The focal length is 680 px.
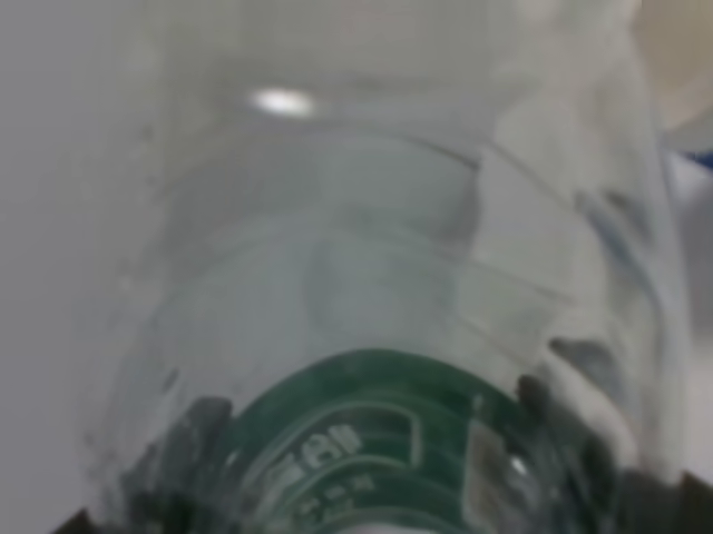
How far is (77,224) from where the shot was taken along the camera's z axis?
32.7cm

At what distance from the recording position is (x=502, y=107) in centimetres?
35.3

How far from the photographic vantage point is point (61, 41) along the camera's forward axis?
0.314 meters

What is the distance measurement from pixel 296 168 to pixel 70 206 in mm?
109

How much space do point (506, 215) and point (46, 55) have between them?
0.229 metres

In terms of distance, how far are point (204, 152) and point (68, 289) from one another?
9.3 centimetres

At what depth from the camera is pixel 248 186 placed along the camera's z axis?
33.7 centimetres

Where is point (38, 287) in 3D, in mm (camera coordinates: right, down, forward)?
(-149, 12, 322)

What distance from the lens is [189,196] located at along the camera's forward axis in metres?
0.337

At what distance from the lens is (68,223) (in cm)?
32.5

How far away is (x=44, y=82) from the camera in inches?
12.23

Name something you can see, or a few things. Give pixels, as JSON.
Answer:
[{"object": "clear bottle", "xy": [380, 279]}]

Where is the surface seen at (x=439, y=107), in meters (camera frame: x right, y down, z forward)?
(0.043, -0.080, 0.351)

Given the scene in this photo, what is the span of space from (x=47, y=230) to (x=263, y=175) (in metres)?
0.104

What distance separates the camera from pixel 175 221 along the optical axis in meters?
0.334
